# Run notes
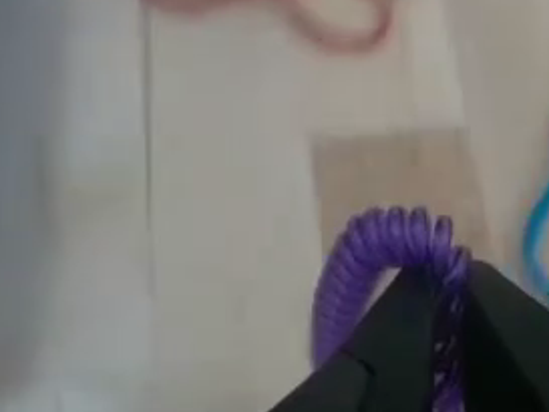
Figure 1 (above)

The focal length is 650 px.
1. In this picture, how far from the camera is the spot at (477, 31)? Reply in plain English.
From where the picture was taken, the spot at (477, 31) is about 7.6 inches away.
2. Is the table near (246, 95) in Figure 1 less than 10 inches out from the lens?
Yes
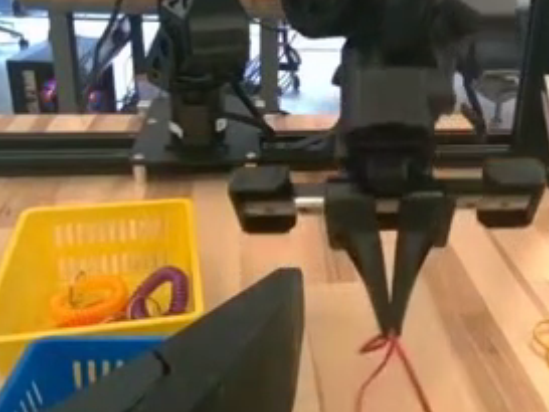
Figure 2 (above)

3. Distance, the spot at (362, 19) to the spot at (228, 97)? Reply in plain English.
Between the spot at (362, 19) and the spot at (228, 97), the distance is 13.3 inches.
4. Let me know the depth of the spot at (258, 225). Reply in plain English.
The spot at (258, 225) has a depth from the camera of 16.4 inches.
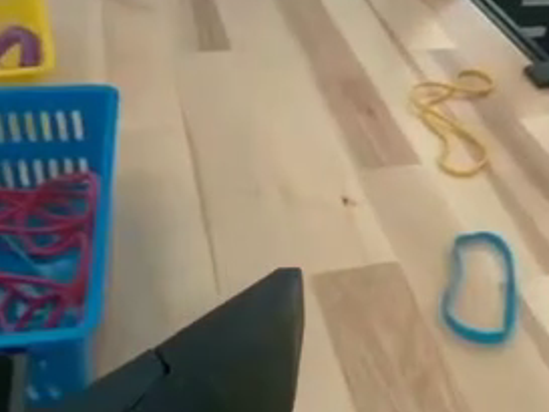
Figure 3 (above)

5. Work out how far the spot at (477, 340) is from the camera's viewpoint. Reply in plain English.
Looking through the camera, the spot at (477, 340) is about 11.4 inches away.
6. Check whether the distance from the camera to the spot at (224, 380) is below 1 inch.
No
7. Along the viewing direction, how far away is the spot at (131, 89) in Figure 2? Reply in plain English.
Looking through the camera, the spot at (131, 89) in Figure 2 is about 114.8 inches away.
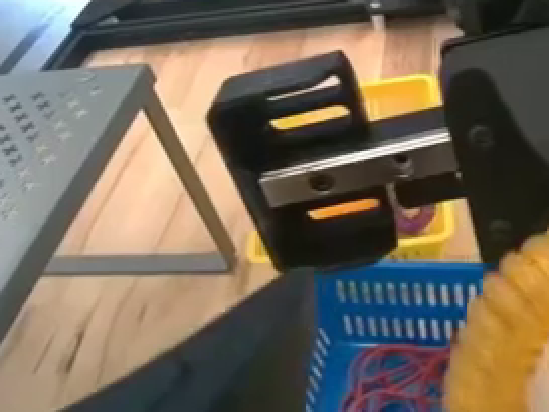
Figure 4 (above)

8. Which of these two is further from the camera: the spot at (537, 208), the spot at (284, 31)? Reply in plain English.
Comparing the spot at (537, 208) with the spot at (284, 31), the object at greater depth is the spot at (284, 31).
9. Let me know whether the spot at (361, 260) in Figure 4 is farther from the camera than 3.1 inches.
Yes
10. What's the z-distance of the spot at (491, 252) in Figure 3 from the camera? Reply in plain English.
The depth of the spot at (491, 252) in Figure 3 is 13.1 inches.
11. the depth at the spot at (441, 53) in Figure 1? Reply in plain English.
The spot at (441, 53) in Figure 1 has a depth from the camera of 7.5 inches.
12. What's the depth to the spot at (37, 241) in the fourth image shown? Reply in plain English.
The z-distance from the camera to the spot at (37, 241) in the fourth image shown is 10.5 inches.
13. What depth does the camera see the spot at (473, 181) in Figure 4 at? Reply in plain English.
The spot at (473, 181) in Figure 4 appears at a camera distance of 5.2 inches.
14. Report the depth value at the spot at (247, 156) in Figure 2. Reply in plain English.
The distance from the camera to the spot at (247, 156) in Figure 2 is 26.8 inches.
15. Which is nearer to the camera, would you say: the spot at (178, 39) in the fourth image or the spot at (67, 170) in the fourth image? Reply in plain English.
Comparing the spot at (178, 39) in the fourth image and the spot at (67, 170) in the fourth image, the smaller distance from the camera belongs to the spot at (67, 170) in the fourth image.
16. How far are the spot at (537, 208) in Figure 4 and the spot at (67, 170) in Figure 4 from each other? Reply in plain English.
Measured in 3D, the distance from the spot at (537, 208) in Figure 4 to the spot at (67, 170) in Figure 4 is 8.6 inches.
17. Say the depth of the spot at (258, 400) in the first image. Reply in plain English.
From the lens, the spot at (258, 400) in the first image is about 6.4 inches away.
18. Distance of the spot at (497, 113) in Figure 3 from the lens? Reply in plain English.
The distance between the lens and the spot at (497, 113) in Figure 3 is 17.0 inches.
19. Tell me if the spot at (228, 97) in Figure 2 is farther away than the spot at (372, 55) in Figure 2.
Yes
